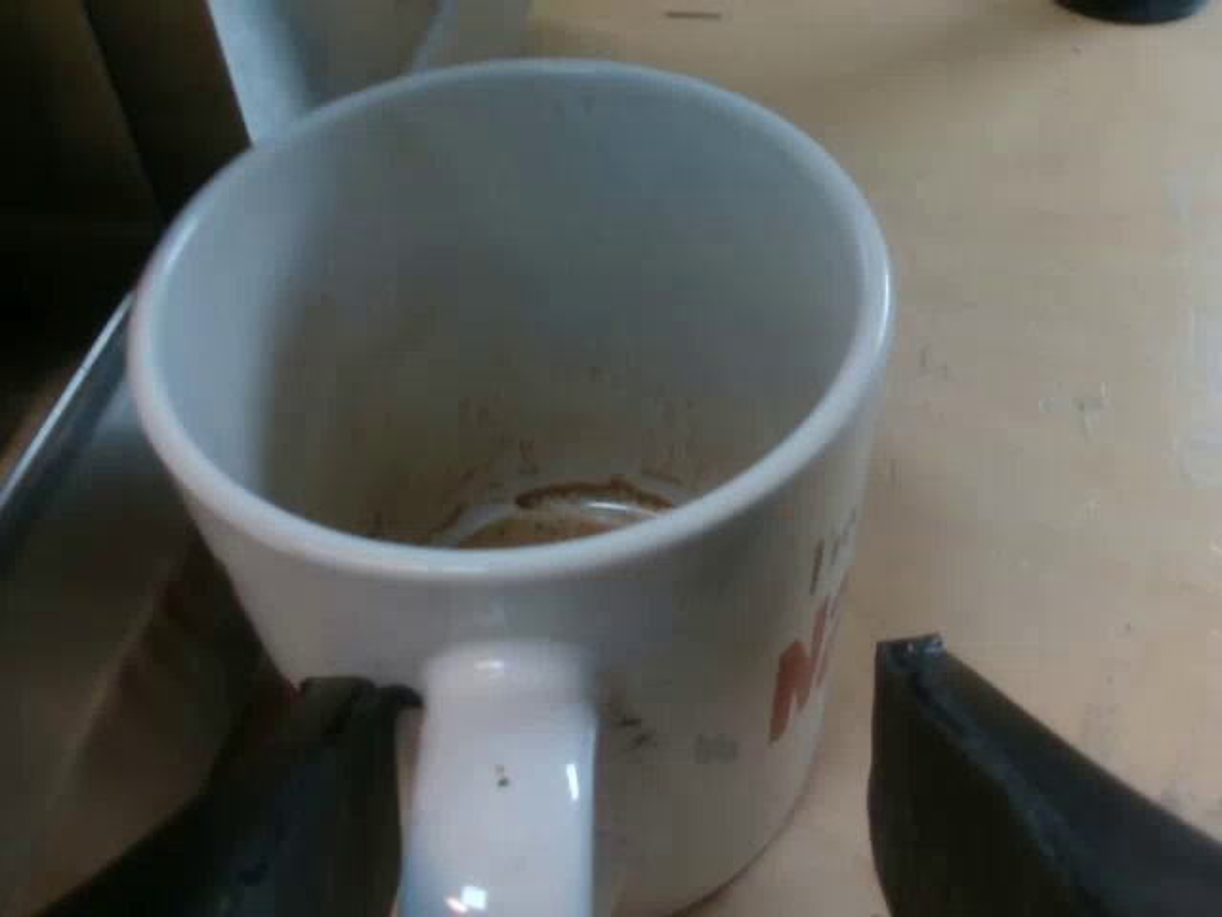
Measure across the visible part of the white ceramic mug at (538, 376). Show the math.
True size ≈ 11.5 cm
Opposite edges: (384, 88), (778, 826)
Size in pixels = √((778 - 384)² + (826 - 88)²) = 837 px
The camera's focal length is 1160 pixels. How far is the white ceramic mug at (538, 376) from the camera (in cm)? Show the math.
Depth = focal length × true size / size in pixels = 1160 × 11.5 / 837 = 15.9 cm
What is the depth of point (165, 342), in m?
0.127
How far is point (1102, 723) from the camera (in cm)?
19.6
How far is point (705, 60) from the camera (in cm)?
32.8
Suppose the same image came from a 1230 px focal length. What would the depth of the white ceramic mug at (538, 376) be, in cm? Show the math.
Depth = focal length × true size / size in pixels = 1230 × 11.5 / 837 = 16.9 cm
